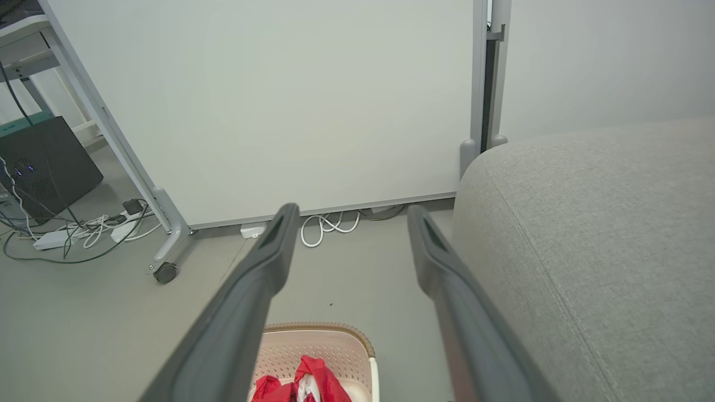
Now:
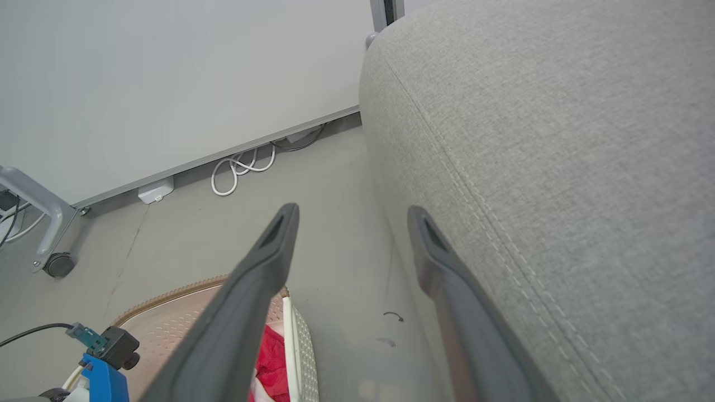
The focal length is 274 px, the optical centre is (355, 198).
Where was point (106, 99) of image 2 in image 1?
[249, 155]
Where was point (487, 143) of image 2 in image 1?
[584, 276]
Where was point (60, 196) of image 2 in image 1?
[183, 217]
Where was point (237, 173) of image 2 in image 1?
[323, 229]
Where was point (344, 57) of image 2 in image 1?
[439, 154]
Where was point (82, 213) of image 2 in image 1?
[190, 233]
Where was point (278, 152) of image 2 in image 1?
[361, 218]
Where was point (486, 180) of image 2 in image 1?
[582, 305]
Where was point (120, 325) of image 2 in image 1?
hidden
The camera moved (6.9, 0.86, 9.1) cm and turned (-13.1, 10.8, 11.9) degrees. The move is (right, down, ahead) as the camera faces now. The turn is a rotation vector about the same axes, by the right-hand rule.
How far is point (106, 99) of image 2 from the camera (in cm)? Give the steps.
Match in image 1: (249, 155)
Lens distortion: too large to triangulate
Estimated depth ~ 57.3 cm
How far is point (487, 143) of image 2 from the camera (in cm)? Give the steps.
Match in image 1: (584, 276)
Lens distortion: too large to triangulate
Estimated depth ~ 16.9 cm
